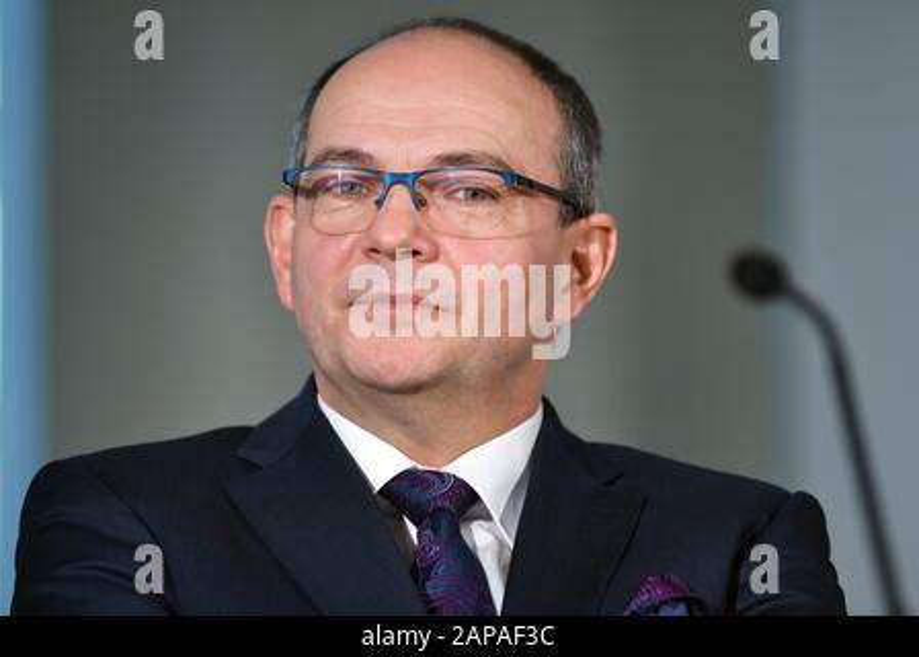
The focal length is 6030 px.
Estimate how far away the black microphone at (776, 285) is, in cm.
293.2
